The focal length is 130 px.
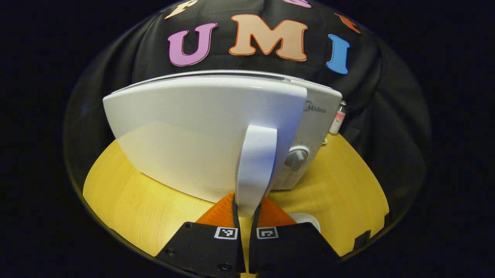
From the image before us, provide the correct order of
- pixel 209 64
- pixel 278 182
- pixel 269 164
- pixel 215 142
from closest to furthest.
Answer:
pixel 269 164, pixel 215 142, pixel 278 182, pixel 209 64

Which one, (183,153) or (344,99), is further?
(344,99)

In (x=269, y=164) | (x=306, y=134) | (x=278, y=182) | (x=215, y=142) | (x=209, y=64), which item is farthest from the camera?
(x=209, y=64)

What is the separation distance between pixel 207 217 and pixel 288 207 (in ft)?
0.667

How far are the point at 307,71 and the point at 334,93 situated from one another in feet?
1.530

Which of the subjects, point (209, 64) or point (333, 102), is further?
point (209, 64)

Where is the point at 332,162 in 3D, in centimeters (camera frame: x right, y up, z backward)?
(27.9, -7.7, -33.1)

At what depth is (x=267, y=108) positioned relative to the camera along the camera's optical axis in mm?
81

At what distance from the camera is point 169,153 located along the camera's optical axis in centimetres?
13.2

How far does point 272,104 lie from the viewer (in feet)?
0.256

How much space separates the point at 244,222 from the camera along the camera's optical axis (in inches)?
7.10

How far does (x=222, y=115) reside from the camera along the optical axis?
0.089 meters

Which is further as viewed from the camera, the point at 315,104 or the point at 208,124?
the point at 315,104

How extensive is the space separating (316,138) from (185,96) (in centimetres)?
16.3

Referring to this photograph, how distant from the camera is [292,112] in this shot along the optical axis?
0.079 m

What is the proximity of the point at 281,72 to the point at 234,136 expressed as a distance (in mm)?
513

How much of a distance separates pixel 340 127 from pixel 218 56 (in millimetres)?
813

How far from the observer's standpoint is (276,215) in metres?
0.090

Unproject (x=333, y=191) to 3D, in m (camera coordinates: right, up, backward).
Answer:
(0.226, -0.148, -0.242)

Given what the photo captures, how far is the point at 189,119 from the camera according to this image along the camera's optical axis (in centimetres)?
9.5

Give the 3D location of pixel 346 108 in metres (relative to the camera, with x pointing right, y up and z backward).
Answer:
(0.562, 0.212, -0.505)

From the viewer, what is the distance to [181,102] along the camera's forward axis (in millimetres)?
87

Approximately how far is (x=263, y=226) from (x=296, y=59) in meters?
0.616
